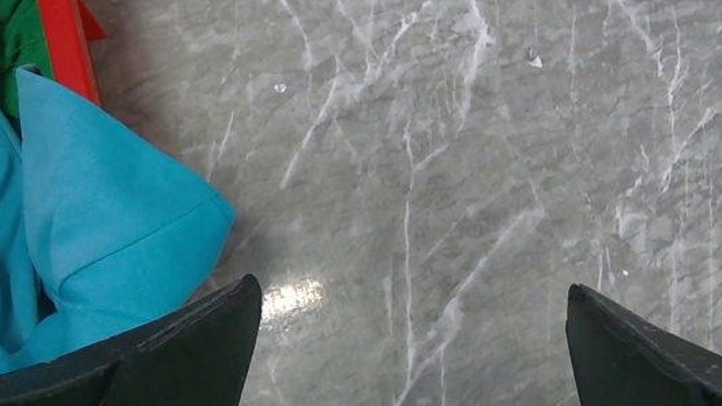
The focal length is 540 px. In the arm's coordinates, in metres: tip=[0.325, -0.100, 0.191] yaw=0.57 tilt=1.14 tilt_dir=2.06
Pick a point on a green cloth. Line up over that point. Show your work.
Green cloth: pixel (21, 36)
Going straight down, the gripper lands at: (371, 334)
Error right in the picture: about -0.211 m
Error up in the picture: about 0.162 m
Picture right, in the arm's axes = (cos(yaw), sin(yaw)) = (cos(0.57), sin(0.57)) = (0.842, 0.540)
Picture up, in the arm's axes = (-sin(yaw), cos(yaw)) = (-0.540, 0.842)
Move = error right * picture right + error up * picture up = -0.211 * (0.842, 0.540) + 0.162 * (-0.540, 0.842) = (-0.265, 0.022) m
Goal = tip + move = (0.325, -0.100) + (-0.265, 0.022) = (0.060, -0.078) m
Distance to move = sqrt((-0.265)^2 + 0.022^2) = 0.266 m
Already lined up (within 0.02 m)? 0.266 >= 0.02, so no
